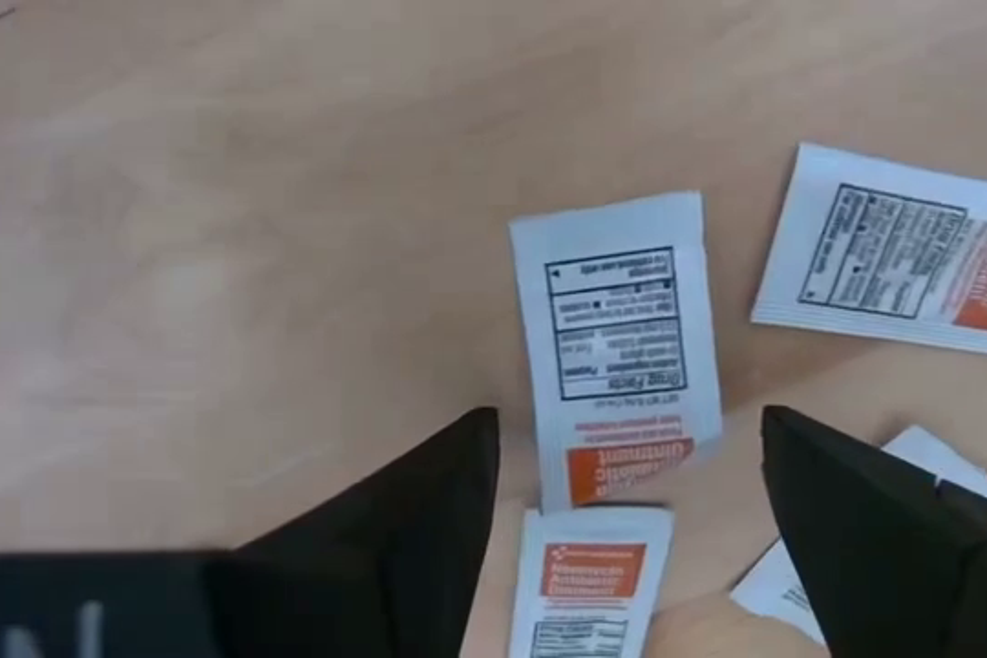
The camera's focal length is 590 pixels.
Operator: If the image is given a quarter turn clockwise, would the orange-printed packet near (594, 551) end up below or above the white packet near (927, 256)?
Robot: Above.
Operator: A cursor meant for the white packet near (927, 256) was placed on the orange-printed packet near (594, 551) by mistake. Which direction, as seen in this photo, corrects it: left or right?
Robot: Right.
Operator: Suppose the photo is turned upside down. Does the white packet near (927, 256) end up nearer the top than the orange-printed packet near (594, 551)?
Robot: No.
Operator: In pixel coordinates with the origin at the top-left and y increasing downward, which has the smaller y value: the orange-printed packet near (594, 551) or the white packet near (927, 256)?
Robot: The white packet.
